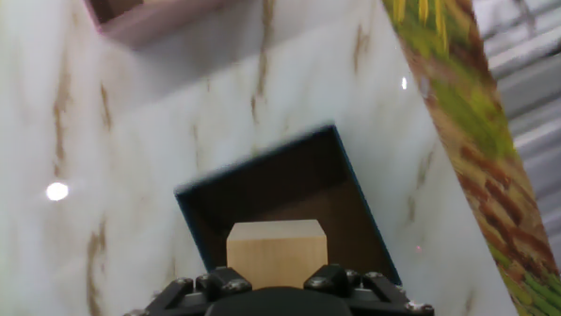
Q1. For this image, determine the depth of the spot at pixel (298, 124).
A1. 41.9 cm

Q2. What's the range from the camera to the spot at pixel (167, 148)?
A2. 42.4 cm

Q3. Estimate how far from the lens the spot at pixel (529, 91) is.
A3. 41.3 cm

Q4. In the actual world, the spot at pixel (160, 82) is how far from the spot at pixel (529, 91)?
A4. 36.0 cm

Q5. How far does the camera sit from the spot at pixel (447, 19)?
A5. 40.8 cm

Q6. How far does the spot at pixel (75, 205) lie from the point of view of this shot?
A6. 43.0 cm

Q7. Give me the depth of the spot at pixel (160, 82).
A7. 41.8 cm

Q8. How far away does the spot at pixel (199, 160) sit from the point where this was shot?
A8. 42.4 cm

